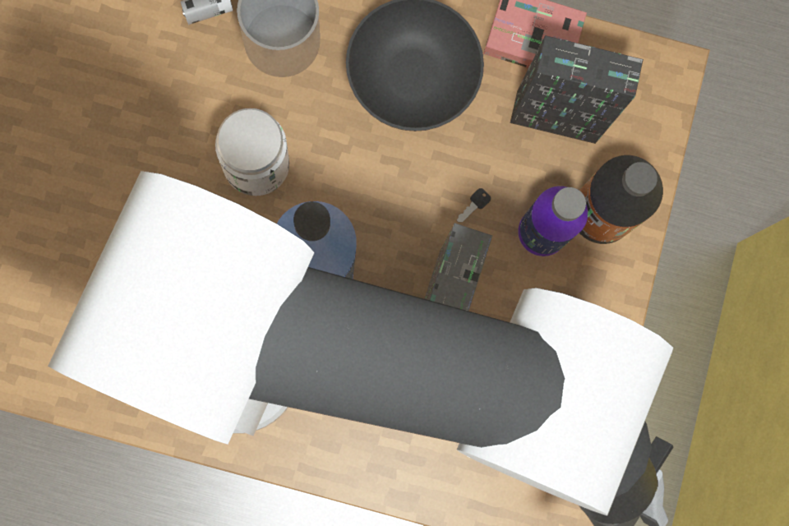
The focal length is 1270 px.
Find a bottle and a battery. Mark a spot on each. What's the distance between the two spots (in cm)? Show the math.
Bottle: at (620, 198), depth ≈ 120.3 cm
Battery: at (204, 9), depth ≈ 133.6 cm
Gap across the image ≈ 46.3 cm
Depth gap = 133.6 - 120.3 = 13.3 cm
Straight-line distance = √(gap across the image² + depth gap²) = √(46.3² + 13.3²) = 48.2 cm
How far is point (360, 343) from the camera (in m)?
0.637
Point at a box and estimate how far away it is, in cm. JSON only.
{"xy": [529, 28], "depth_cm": 134.7}
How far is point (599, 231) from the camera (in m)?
1.287
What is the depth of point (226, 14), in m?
1.361
